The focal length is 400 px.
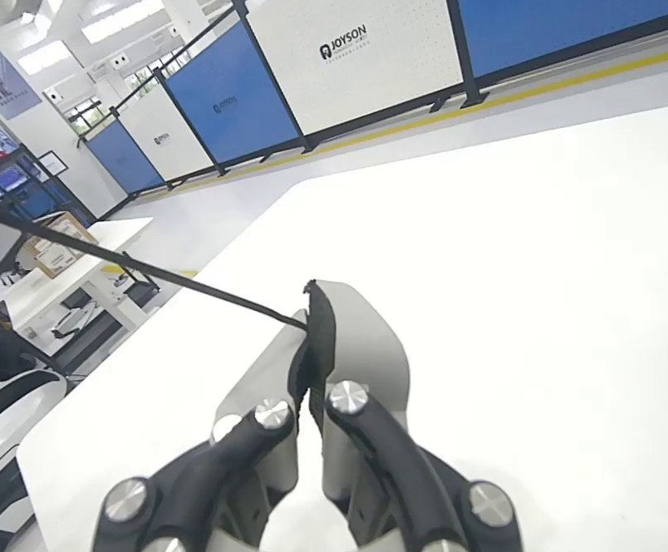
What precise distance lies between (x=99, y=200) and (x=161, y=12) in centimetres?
285.8

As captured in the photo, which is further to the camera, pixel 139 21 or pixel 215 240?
pixel 139 21

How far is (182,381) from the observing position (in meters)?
0.364

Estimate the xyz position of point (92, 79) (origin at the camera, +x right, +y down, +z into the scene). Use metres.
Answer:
(-3.200, -2.587, 5.076)

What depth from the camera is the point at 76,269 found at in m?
1.356

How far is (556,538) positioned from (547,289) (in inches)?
6.29

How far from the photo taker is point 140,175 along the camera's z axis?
4525mm

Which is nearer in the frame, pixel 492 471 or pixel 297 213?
pixel 492 471

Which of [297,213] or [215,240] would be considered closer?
[297,213]

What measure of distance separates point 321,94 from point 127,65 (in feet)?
13.017

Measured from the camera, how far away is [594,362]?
0.210 meters

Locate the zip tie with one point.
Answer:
(154, 274)

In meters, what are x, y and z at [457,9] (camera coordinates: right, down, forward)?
(0.631, -1.347, 2.092)

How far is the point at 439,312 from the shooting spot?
29.1 cm

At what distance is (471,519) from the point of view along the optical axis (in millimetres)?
62

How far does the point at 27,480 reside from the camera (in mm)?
339

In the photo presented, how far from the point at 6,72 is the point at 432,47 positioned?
166.60 inches

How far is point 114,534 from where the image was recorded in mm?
58
